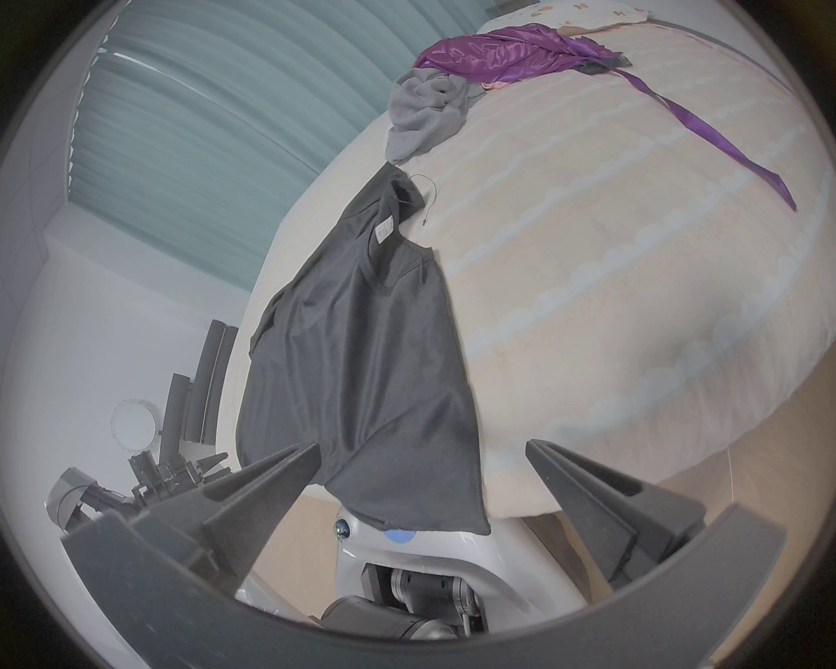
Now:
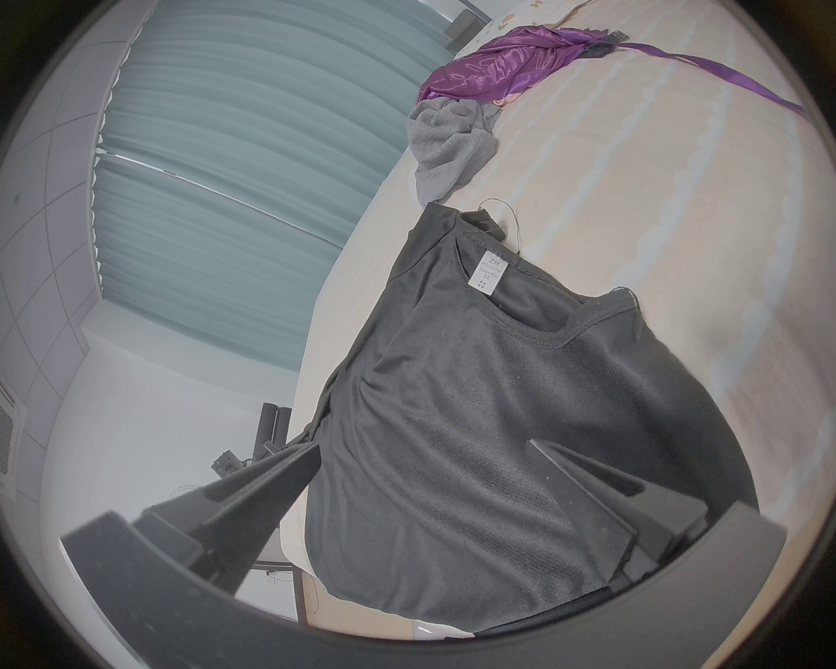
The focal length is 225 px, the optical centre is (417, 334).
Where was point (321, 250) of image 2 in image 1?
[300, 172]
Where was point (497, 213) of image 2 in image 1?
[425, 186]
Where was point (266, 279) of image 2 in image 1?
[235, 193]
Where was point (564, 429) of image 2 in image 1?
[400, 339]
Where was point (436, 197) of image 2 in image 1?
[398, 157]
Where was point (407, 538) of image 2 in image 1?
[305, 415]
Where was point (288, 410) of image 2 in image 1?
[234, 330]
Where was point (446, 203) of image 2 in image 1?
[403, 165]
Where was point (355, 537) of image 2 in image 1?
[272, 422]
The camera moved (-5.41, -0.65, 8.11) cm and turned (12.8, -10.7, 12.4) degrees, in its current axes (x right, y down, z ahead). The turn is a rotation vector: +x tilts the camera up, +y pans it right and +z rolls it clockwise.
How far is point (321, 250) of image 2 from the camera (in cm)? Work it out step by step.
In image 1: (300, 172)
Lens distortion: too large to triangulate
Estimated depth ≈ 157.6 cm
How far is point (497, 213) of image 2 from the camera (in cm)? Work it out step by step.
In image 1: (425, 186)
Lens distortion: too large to triangulate
Estimated depth ≈ 22.1 cm
